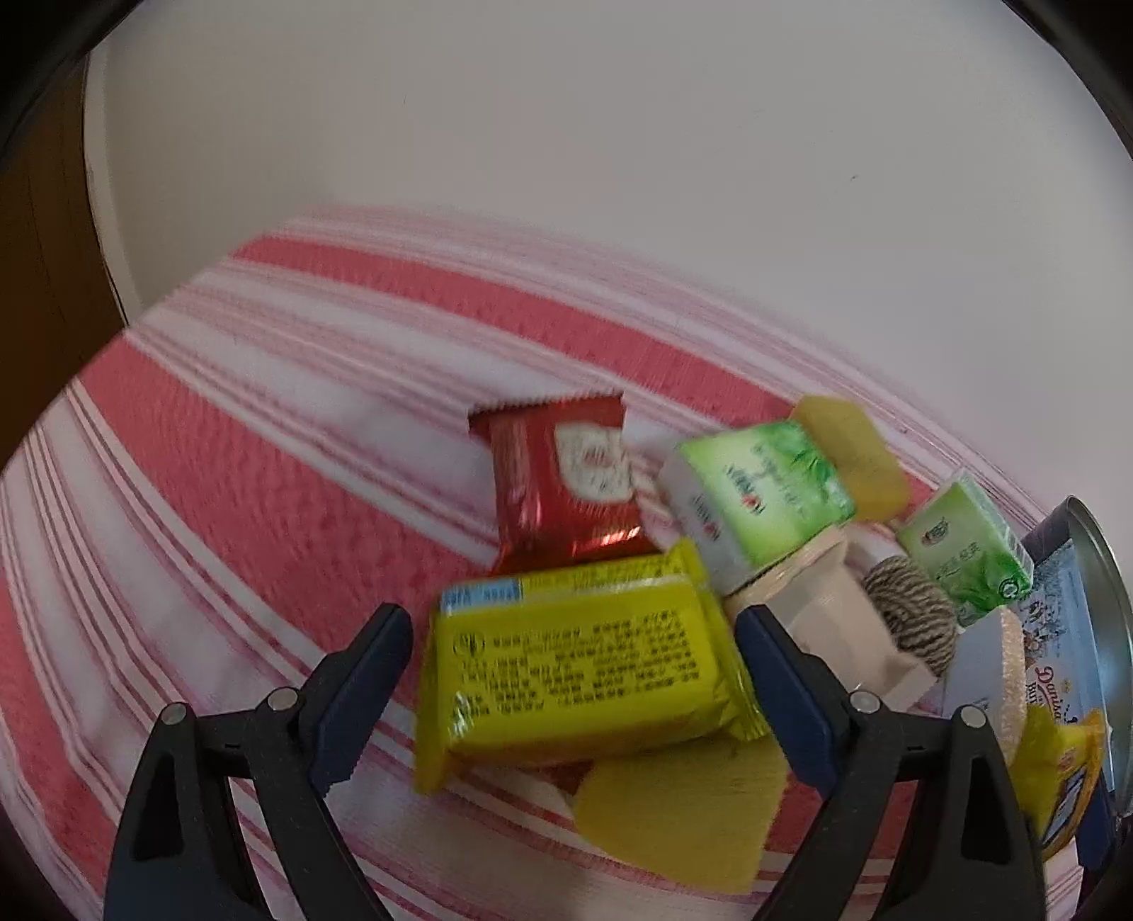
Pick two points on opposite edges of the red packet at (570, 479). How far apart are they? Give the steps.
Real span ≈ 4.0 cm
Edge pixels: (496, 492), (629, 470)
Apparent span = √((629 - 496)² + (492 - 470)²) = 135 px
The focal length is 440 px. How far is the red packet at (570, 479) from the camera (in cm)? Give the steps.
Depth = focal length · real span / apparent span = 440 · 4.0 / 135 = 13.0 cm
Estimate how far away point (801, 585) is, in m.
0.119
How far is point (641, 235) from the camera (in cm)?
28.1
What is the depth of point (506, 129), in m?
0.247
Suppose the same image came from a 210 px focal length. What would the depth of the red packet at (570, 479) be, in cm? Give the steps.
Depth = focal length · real span / apparent span = 210 · 4.0 / 135 = 6.2 cm
